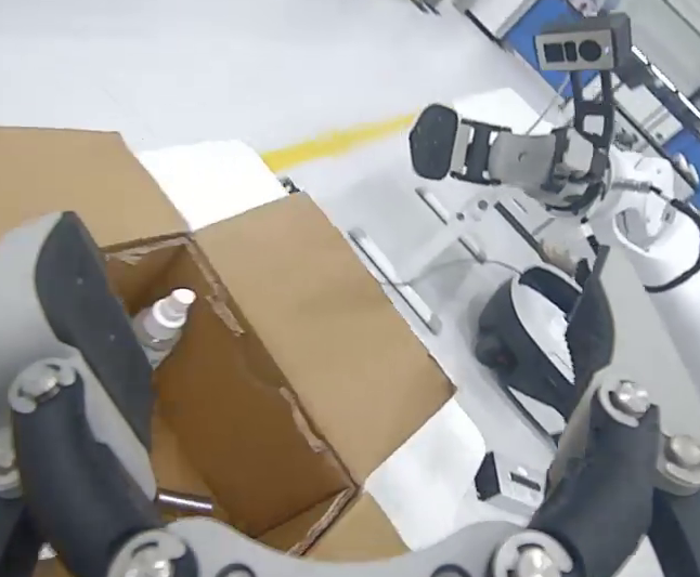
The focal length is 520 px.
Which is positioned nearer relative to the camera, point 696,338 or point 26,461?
point 26,461

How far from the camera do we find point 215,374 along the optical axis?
1.391 ft

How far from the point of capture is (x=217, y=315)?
1.299 feet

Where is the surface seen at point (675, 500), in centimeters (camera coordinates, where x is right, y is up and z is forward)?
(5.1, -3.3, 8.4)

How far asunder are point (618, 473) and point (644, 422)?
11 mm

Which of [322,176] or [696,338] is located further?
[322,176]

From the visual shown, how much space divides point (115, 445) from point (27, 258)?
0.116ft

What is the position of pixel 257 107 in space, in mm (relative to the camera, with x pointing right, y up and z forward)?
(-396, 778, 2153)

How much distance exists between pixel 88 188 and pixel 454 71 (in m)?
4.493

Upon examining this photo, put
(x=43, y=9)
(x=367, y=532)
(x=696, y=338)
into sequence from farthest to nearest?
(x=43, y=9)
(x=696, y=338)
(x=367, y=532)

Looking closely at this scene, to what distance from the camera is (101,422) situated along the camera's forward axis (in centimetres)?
8.2

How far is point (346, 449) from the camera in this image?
0.386 meters

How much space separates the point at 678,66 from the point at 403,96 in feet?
14.905

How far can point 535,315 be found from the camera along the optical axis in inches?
72.28

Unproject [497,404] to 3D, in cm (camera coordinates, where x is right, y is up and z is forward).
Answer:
(51.3, -39.9, 185.7)

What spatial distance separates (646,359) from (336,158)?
231.7 cm

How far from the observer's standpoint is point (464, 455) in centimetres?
72.6

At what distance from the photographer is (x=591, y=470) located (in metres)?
0.080

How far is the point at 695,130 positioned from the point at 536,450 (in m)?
4.732

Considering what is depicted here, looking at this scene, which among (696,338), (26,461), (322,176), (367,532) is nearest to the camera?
(26,461)

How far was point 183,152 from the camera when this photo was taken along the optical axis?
2.302 ft

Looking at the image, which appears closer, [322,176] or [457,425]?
[457,425]

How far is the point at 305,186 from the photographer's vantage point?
204.1 centimetres
